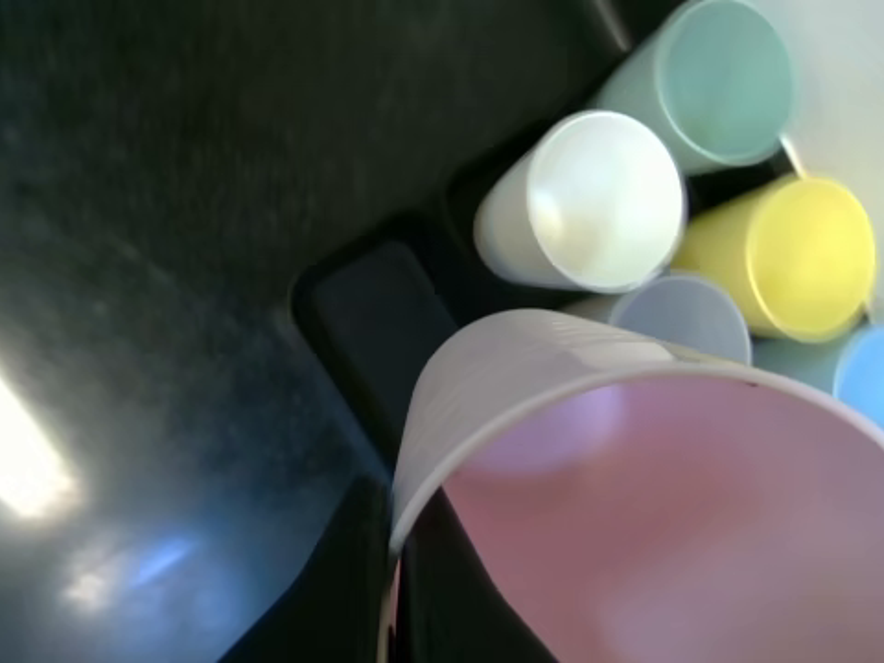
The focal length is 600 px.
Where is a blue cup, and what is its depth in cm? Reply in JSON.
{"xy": [881, 369], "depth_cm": 29.4}
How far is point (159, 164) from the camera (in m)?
0.296
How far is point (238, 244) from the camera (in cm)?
30.3
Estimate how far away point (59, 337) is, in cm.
28.1
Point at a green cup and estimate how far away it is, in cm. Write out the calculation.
Location: (700, 85)
Edges: (650, 39), (779, 134)
Size in the image = √((779 - 650)² + (134 - 39)²) = 160 px
Actual size ≈ 7.7 cm
Depth = focal length · actual size / size in the image = 600 · 7.7 / 160 = 28.9 cm
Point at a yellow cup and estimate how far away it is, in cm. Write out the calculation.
Location: (783, 245)
Edges: (732, 203), (860, 311)
Size in the image = √((860 - 732)² + (311 - 203)²) = 167 px
Actual size ≈ 7.8 cm
Depth = focal length · actual size / size in the image = 600 · 7.8 / 167 = 28.0 cm
